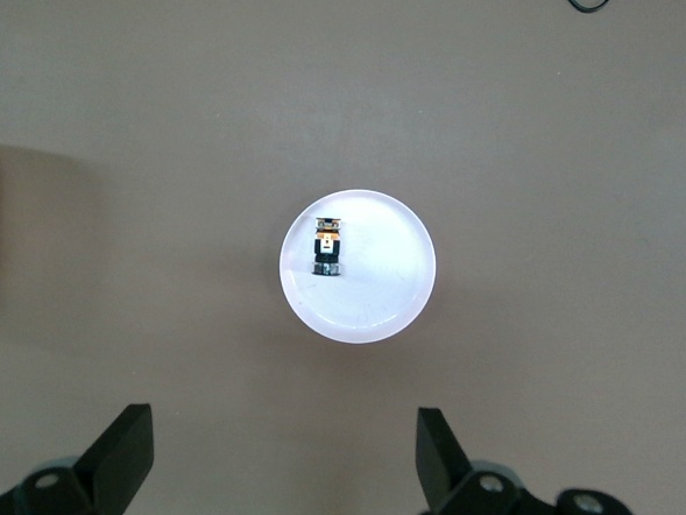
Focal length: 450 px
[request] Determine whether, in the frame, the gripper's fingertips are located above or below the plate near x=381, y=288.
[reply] Below.
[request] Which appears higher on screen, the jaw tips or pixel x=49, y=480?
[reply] The jaw tips.
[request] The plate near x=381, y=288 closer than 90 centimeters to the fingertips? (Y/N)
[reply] Y.
